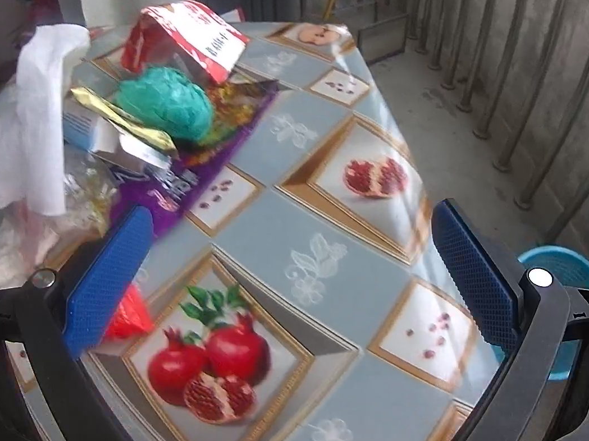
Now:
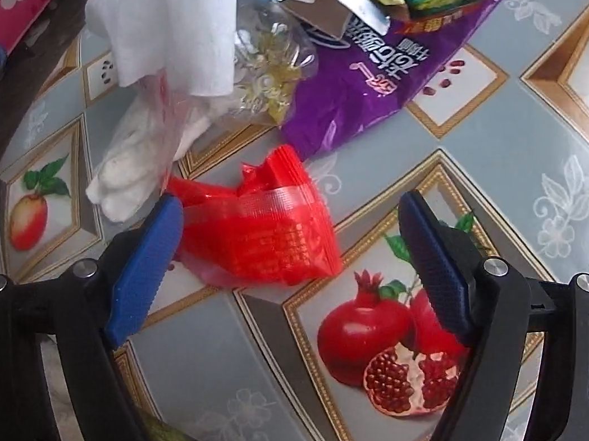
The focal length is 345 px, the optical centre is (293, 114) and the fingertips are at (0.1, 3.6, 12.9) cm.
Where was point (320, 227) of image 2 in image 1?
[135, 303]
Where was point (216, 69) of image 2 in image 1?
[54, 200]
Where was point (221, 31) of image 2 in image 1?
[56, 176]
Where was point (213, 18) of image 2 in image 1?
[51, 167]
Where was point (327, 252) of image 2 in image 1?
[142, 319]
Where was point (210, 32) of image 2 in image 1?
[50, 176]
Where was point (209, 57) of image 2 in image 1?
[50, 192]
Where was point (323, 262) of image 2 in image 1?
[141, 325]
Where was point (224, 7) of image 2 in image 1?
[57, 161]
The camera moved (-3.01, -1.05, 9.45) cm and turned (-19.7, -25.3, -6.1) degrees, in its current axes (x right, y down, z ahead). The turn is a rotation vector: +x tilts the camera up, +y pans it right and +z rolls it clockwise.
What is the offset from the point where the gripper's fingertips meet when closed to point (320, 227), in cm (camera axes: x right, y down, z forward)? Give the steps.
In image 1: (135, 303)
Lens distortion: too large to triangulate
Depth by eye ≈ 14.3 cm
Right of the camera ≈ 1.2 cm
Down from the camera ≈ 4.9 cm
From the fingertips = (right, down, depth) − fingertips = (1.2, 4.9, 14.3) − (0.1, 3.6, 12.9) = (1.1, 1.3, 1.4) cm
Would the fingertips close on that exact spot? maybe
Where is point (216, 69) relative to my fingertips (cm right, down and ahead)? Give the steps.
In image 1: (54, 200)
Lens distortion: too large to triangulate
Depth by eye ≈ 14.7 cm
Right of the camera = (x − centre x) × depth ÷ focal length = (216 − 293) × 14.7 ÷ 345 = -3.3 cm
Down from the camera = (y − centre y) × depth ÷ focal length = (69 − 114) × 14.7 ÷ 345 = -1.9 cm
From the fingertips = (right, down, depth) − fingertips = (-3.3, -1.9, 14.7) − (0.1, 3.6, 12.9) = (-3.4, -5.5, 1.8) cm
Would the fingertips close on that exact spot? no
